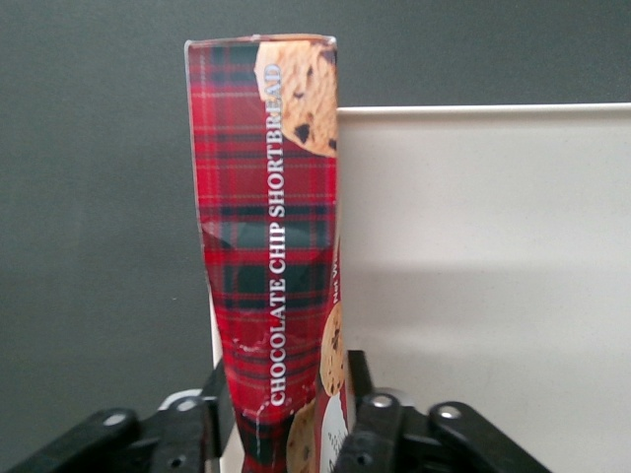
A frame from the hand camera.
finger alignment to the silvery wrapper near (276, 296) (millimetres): Not found.
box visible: Yes.
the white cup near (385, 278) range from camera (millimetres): No white cup in view.
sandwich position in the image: Sandwich not visible.
